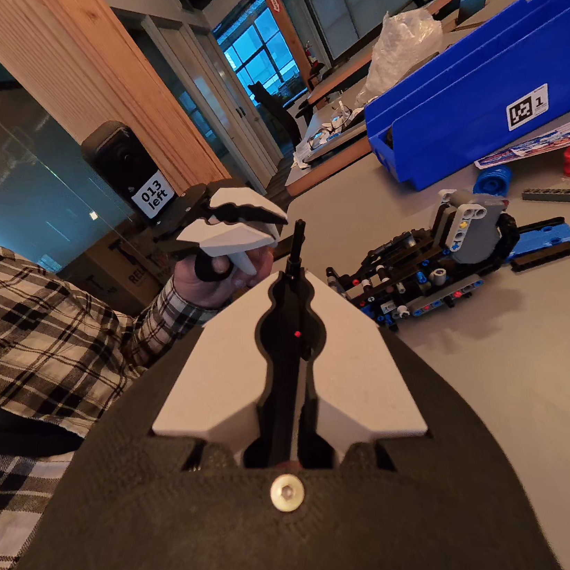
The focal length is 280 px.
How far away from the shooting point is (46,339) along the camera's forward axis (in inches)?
10.56

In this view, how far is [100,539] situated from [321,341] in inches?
2.58

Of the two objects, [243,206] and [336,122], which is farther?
[336,122]

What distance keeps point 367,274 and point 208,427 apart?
0.213 metres

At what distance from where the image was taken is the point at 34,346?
25.5 cm

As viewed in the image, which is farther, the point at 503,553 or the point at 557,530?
the point at 557,530

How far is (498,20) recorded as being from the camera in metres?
0.435

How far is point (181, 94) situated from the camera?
415.2 centimetres

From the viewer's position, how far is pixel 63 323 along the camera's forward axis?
295 millimetres

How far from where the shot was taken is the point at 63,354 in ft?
0.878

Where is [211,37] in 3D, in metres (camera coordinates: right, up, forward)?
(-1.291, 4.360, 5.261)

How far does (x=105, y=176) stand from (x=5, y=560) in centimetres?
26.9

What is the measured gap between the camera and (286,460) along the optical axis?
0.209 meters

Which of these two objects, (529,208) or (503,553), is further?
(529,208)

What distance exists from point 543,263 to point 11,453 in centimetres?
41.6

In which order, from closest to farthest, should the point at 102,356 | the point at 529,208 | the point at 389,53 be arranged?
the point at 529,208
the point at 102,356
the point at 389,53

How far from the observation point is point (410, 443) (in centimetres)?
5.9

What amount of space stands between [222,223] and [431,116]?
0.289m

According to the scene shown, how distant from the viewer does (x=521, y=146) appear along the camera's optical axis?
1.076 ft

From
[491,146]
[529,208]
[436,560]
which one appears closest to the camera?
[436,560]

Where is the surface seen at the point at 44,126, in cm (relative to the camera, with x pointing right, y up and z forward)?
(-229.0, 149.9, 282.0)

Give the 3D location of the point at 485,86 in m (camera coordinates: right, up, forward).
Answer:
(0.223, 0.218, 0.317)

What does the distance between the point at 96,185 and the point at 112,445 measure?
3853 mm
